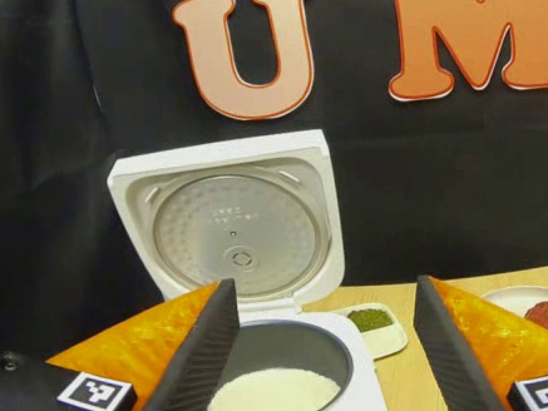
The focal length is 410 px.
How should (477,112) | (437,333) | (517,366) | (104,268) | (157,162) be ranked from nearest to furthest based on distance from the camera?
(517,366) < (437,333) < (157,162) < (477,112) < (104,268)

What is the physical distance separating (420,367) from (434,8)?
2.242 feet

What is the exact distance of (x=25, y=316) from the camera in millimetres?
715

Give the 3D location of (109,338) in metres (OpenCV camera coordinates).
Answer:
(-0.051, 0.049, 0.111)

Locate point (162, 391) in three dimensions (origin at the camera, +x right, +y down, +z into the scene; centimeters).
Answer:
(-2.9, 5.4, 8.8)

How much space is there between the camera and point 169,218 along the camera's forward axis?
0.451 m

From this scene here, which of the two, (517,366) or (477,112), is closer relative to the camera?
(517,366)

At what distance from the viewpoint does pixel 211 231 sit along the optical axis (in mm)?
458

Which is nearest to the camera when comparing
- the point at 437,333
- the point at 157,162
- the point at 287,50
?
the point at 437,333

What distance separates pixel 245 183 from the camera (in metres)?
0.413

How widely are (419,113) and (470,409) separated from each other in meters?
0.676

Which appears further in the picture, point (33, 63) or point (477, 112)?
point (33, 63)

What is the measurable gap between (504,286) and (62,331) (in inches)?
37.04

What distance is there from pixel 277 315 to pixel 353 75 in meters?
0.495

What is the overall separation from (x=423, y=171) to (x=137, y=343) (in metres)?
0.696

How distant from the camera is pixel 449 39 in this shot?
1.924 feet

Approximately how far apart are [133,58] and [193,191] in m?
0.670

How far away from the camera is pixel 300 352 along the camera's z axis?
0.526 m

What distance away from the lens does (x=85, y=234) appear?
920 mm

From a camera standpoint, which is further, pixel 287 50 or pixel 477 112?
pixel 287 50

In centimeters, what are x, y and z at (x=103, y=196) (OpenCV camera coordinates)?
(-44.7, -0.9, 99.0)

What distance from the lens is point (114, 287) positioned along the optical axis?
3.279 ft

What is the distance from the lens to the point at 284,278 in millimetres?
502
